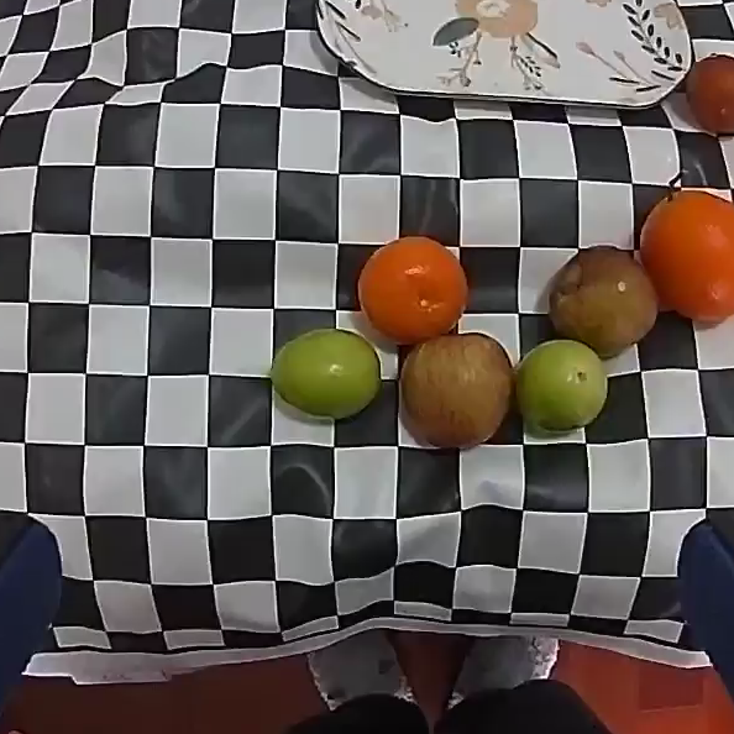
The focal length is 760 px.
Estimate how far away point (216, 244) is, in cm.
46.4
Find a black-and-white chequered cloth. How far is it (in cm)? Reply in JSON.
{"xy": [143, 181], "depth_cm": 45.4}
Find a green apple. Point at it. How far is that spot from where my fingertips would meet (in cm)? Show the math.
Where the fingertips would meet: pixel (361, 497), depth ≈ 13.1 cm
Green apple: pixel (561, 382), depth ≈ 41.0 cm
Ahead = object depth - fingertip depth = 41.0 - 13.1 = 27.9 cm
Right of the fingertips ≈ 11.1 cm
Down from the fingertips ≈ 1.1 cm
Straight-line distance = √(ahead² + right² + down²) = √(27.9² + 11.1² + 1.1²) = 30.0 cm
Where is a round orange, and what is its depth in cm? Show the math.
Pixel: (410, 281)
Opposite edges: (361, 306), (463, 272)
Size in pixels = √((463 - 361)² + (306 - 272)²) = 108 px
Actual size ≈ 6.3 cm
Depth = focal length × actual size / size in pixels = 760 × 6.3 / 108 = 44.3 cm
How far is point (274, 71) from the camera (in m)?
0.491
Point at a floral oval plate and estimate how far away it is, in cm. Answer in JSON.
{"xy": [418, 14], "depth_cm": 53.3}
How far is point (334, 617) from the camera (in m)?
0.461
